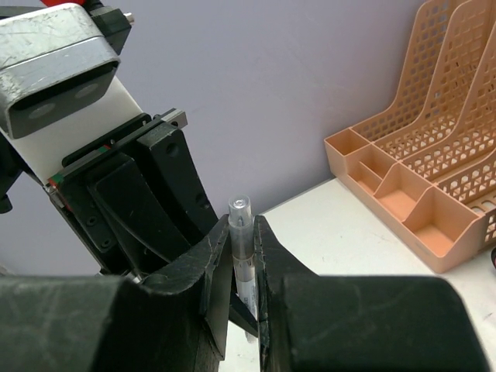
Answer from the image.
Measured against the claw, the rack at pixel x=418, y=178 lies right.
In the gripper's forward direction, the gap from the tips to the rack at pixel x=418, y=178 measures 0.247 m.
